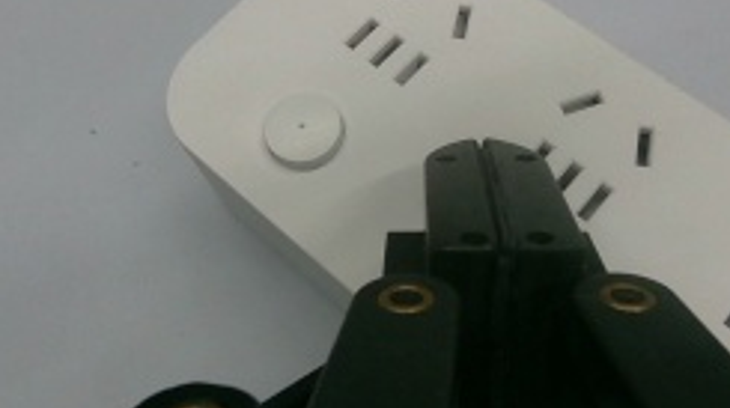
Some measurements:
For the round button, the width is 1.4cm.
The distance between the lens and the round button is 11.5cm.
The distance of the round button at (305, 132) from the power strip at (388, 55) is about 2.3cm.
